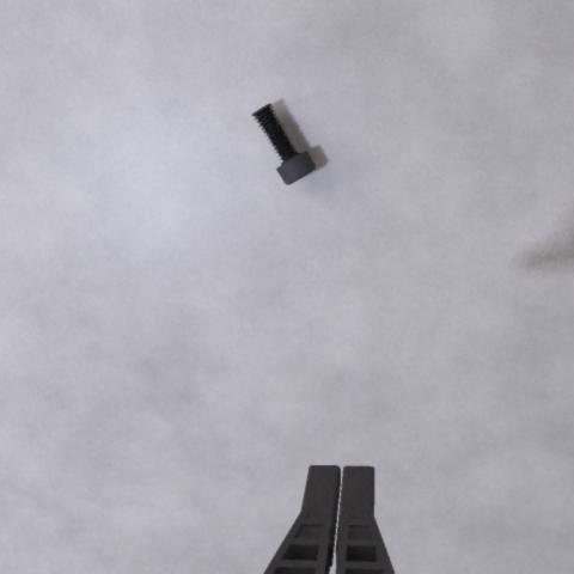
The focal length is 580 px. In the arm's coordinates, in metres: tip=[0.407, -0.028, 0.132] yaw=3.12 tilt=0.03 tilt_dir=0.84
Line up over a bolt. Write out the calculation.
Bolt: at (284, 147)
Spot straight below the gripper: (365, 291)
Offset right in the image ≈ -0.041 m
Offset up in the image ≈ 0.081 m
Image right, in the arm's axes = (cos(yaw), sin(yaw)) = (cos(3.12), sin(3.12)) = (-1.000, 0.022)
Image up, in the arm's axes = (-sin(yaw), cos(yaw)) = (-0.022, -1.000)
Move = offset right · image right + offset up · image up = -0.041 · (-1.000, 0.022) + 0.081 · (-0.022, -1.000) = (0.039, -0.082) m
Target = tip + move = (0.407, -0.028) + (0.039, -0.082) = (0.446, -0.110) m
Distance to move = √(0.039² + (-0.082)²) = 0.091 m
Lined up before the move (within 0.02 m)? 0.091 ≥ 0.02, so no
